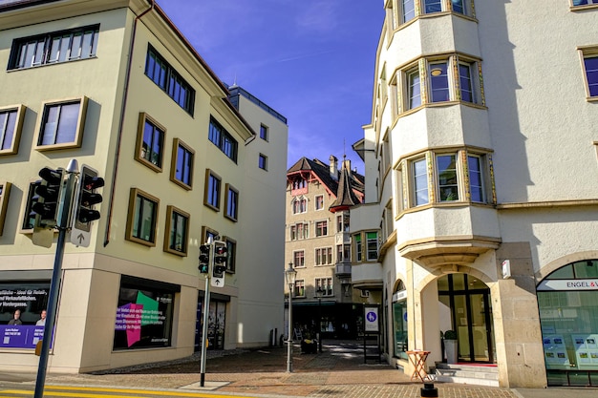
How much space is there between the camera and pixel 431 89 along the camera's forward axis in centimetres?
1530

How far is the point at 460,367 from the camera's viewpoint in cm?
1433

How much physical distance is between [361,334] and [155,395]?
131 feet

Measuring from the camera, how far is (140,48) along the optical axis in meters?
18.6

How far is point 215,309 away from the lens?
25562mm

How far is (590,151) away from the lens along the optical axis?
1420 cm

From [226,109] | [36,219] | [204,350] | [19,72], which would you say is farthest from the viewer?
[226,109]

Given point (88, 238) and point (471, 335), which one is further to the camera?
point (471, 335)

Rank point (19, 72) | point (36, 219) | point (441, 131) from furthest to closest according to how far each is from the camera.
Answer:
point (19, 72), point (441, 131), point (36, 219)

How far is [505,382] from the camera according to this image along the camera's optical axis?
12969 millimetres

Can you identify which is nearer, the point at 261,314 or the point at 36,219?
the point at 36,219

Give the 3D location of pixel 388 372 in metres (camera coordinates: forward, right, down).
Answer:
(16.20, 3.18, 6.19)

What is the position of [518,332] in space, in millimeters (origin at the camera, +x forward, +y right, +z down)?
(13219, 6366, 3883)

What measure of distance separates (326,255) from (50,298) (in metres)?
45.2

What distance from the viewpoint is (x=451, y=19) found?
1562 centimetres

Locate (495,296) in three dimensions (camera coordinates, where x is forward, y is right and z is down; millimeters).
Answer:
(13758, 5932, 2945)

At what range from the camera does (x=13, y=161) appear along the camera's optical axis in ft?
57.0

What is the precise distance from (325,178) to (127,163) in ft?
125

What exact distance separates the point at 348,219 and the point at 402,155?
113 ft

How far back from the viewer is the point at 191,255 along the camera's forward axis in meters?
22.2

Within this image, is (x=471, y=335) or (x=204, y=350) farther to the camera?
(x=471, y=335)

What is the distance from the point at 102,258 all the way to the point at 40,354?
968 centimetres

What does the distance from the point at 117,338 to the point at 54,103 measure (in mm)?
9145
